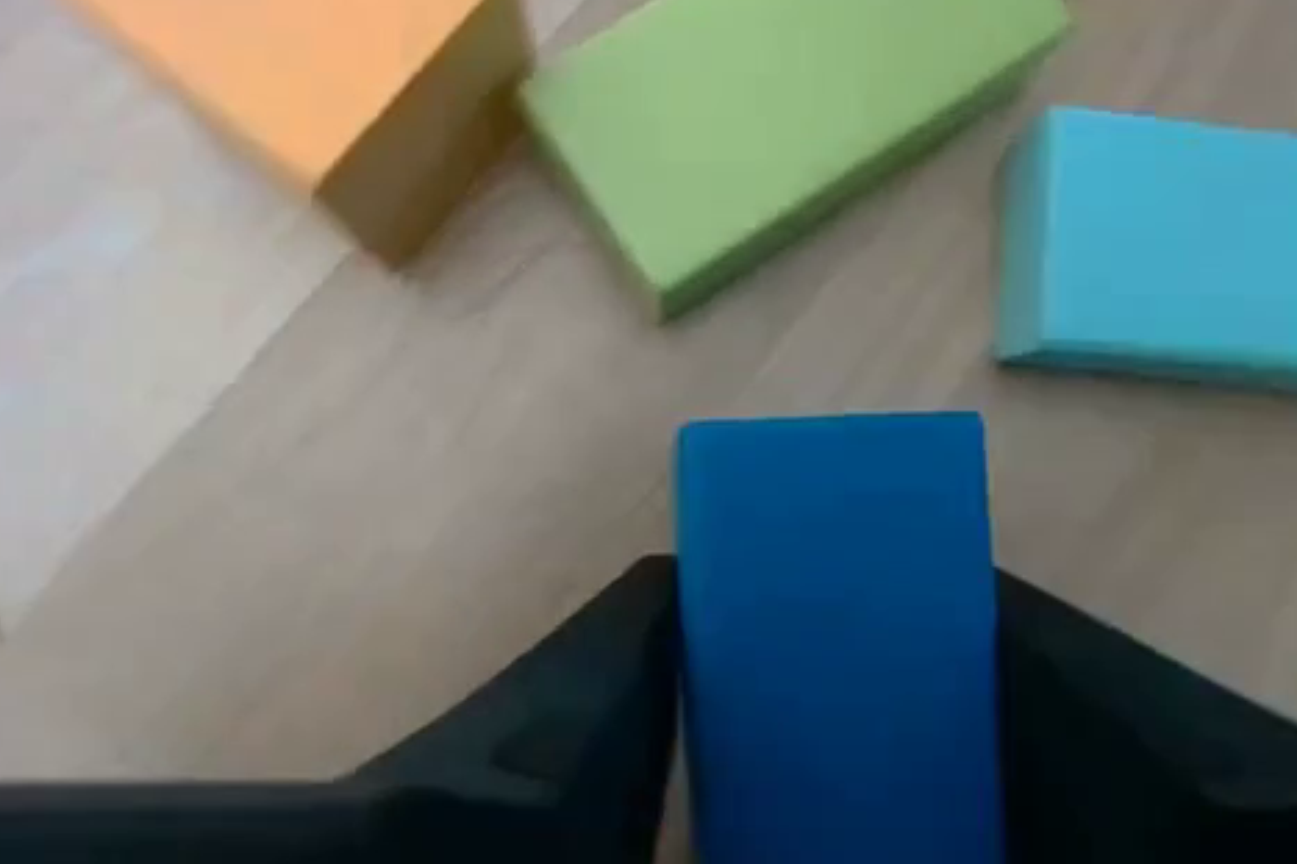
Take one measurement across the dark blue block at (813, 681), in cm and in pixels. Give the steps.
Actual span ≈ 2.8 cm
Edges: (687, 688), (992, 673)
Apparent span = √((992 - 687)² + (688 - 673)²) = 305 px
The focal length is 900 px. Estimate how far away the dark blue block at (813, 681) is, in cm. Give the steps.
Distance = focal length × actual span / apparent span = 900 × 2.8 / 305 = 8.3 cm
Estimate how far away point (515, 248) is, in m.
0.110
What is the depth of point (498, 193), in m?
0.111
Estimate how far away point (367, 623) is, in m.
0.106
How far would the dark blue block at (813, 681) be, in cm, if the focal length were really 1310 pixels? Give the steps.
Distance = focal length × actual span / apparent span = 1310 × 2.8 / 305 = 12.0 cm
